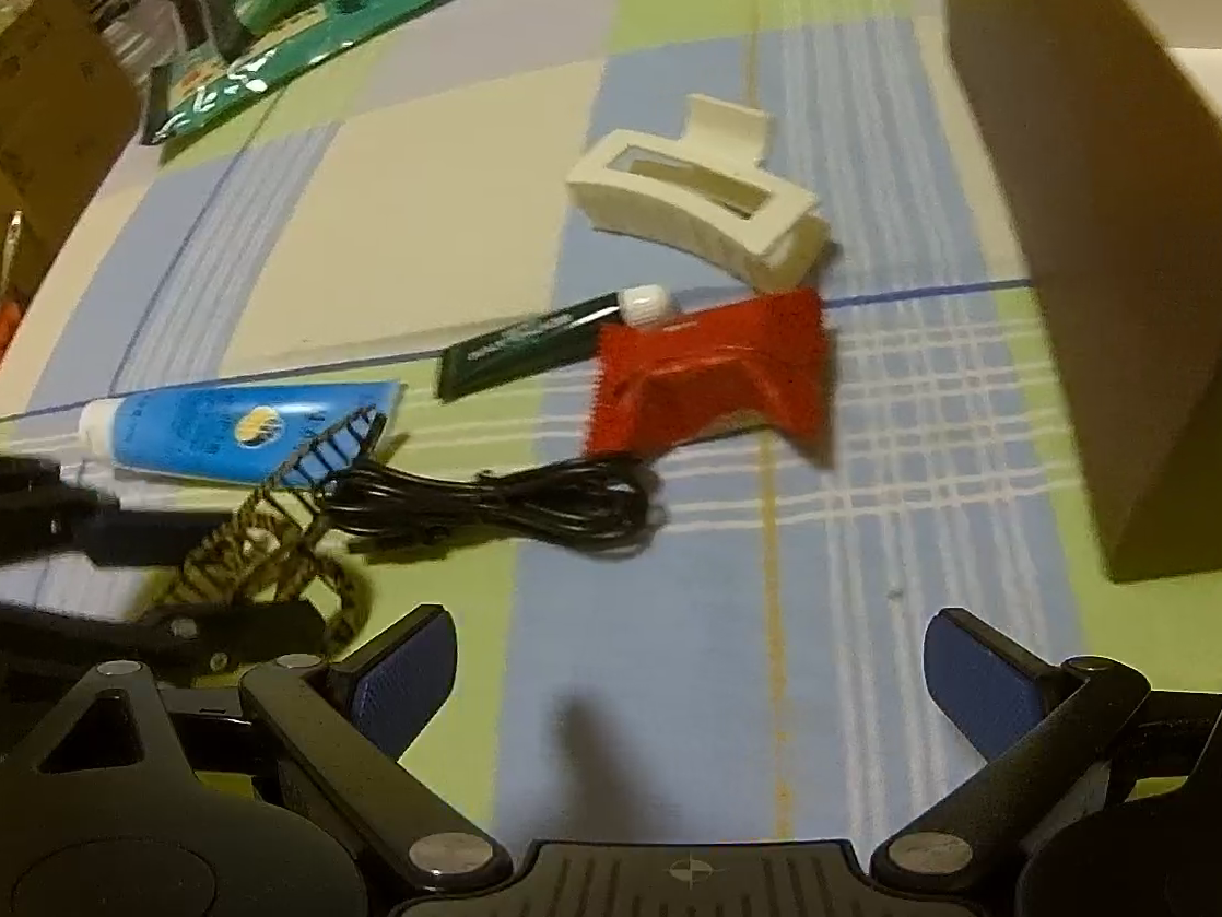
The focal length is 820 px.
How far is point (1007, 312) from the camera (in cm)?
24.0
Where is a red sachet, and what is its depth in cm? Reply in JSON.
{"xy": [743, 363], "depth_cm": 21.2}
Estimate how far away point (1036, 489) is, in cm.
20.4
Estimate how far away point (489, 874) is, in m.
0.056
